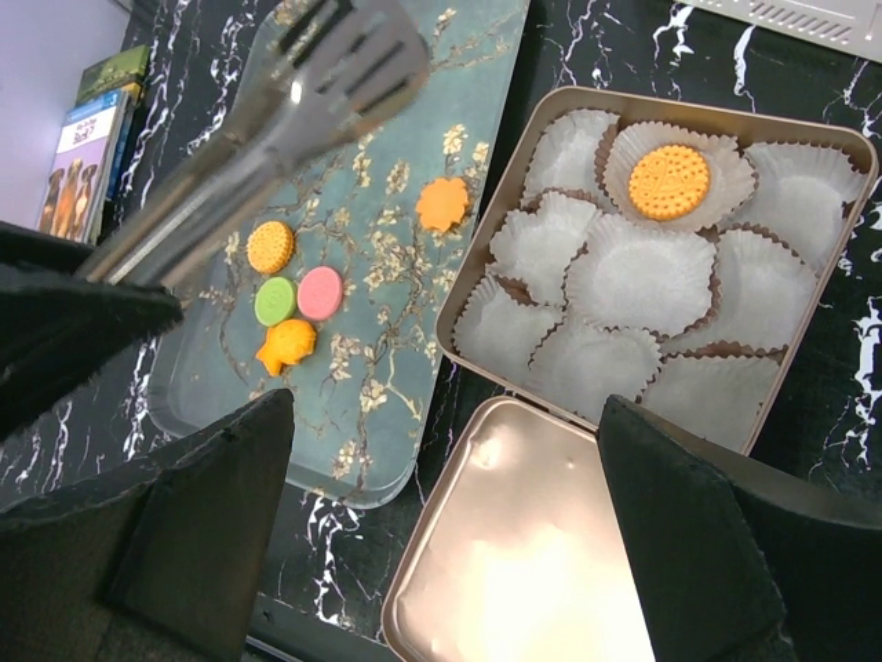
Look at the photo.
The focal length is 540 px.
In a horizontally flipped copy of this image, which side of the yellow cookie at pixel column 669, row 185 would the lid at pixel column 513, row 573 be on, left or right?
right
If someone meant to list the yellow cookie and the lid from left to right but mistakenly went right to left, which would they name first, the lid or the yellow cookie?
the yellow cookie
